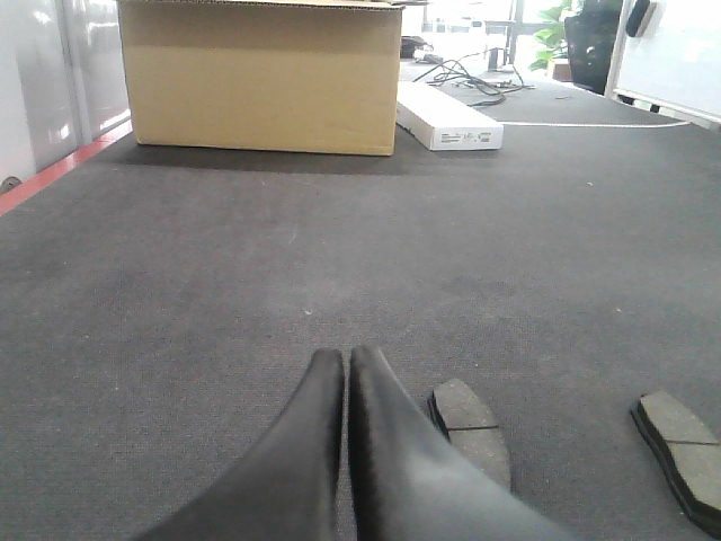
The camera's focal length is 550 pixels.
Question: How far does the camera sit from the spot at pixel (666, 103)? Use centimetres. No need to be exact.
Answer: That's 149 cm.

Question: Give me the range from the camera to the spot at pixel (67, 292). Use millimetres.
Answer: Roughly 500 mm from the viewpoint.

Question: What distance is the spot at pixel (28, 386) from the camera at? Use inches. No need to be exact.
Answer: Close to 15 in.

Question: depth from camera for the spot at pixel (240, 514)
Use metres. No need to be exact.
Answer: Maybe 0.07 m.

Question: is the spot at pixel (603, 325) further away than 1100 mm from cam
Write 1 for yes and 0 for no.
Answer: 0

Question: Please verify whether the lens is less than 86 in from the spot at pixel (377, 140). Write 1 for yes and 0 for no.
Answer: 1

